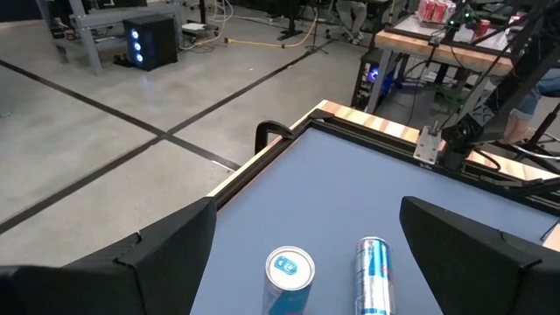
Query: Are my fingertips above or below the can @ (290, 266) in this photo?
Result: Above
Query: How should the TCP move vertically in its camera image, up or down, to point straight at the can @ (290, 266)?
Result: Down
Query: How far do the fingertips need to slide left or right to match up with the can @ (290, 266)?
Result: Left by 0.2 cm
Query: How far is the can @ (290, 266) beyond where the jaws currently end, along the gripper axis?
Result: 14.4 cm
